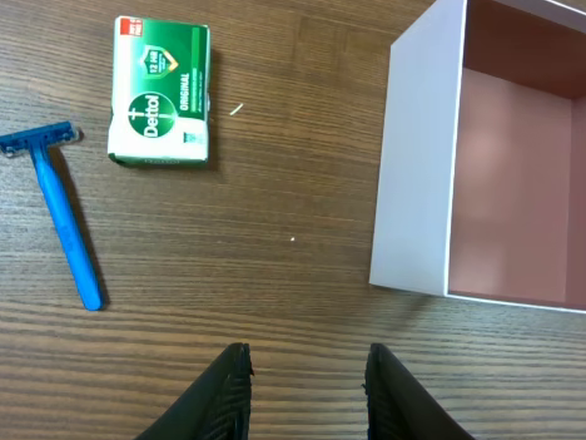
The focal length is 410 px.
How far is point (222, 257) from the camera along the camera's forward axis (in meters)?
0.274

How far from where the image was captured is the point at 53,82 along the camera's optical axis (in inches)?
10.19

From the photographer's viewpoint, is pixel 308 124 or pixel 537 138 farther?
pixel 537 138

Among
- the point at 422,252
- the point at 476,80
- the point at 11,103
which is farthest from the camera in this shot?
the point at 476,80

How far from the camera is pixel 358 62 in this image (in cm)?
31.3

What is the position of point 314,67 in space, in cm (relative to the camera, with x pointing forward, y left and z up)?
(30.3, -1.7, 11.4)

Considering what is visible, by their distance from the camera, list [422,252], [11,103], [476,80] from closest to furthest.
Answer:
[422,252], [11,103], [476,80]

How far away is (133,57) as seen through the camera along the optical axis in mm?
245

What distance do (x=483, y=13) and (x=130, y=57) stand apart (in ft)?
0.747

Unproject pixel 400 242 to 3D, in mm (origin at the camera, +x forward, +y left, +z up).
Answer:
(260, -69, -15)

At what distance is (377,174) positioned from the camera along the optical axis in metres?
0.308

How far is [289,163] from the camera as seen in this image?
0.958 feet

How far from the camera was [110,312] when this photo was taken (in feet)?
0.837

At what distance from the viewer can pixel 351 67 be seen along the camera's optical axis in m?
0.311

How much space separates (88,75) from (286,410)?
0.837 feet

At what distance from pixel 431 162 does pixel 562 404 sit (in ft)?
0.854

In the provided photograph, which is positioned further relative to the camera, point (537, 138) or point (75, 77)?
point (537, 138)

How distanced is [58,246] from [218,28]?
17.9 centimetres

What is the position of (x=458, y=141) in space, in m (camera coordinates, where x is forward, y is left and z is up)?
(0.327, -0.136, 0.065)

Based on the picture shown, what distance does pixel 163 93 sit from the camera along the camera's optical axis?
0.808 feet

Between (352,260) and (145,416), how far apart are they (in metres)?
0.169

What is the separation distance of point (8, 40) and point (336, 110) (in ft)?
0.705
